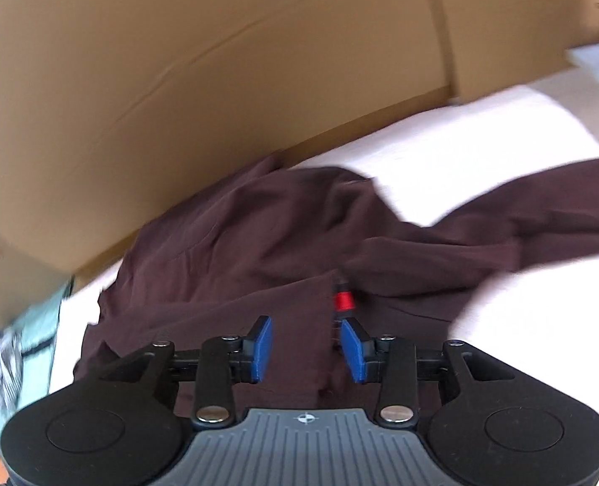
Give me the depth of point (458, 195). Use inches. approximately 9.0 inches
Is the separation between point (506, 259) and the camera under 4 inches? nope
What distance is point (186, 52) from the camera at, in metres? approximately 0.209 metres
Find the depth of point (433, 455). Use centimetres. approximately 4.3 centimetres
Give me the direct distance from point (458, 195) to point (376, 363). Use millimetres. approximately 191 millimetres
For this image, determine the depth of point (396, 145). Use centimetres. approximately 28.8 centimetres
